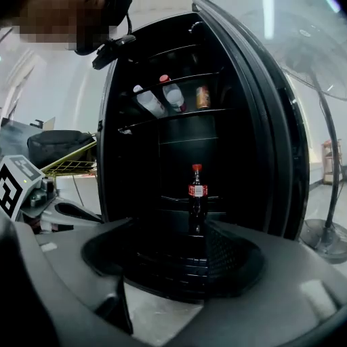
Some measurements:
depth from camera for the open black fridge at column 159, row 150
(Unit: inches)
19.8 inches
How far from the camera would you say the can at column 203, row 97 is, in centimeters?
36.9 centimeters
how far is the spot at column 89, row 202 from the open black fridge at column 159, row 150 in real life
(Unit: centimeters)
70.9 centimeters
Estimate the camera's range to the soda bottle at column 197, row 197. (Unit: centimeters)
28.5 centimeters
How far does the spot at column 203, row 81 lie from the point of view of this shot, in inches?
15.1 inches
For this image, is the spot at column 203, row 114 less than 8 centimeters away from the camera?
no
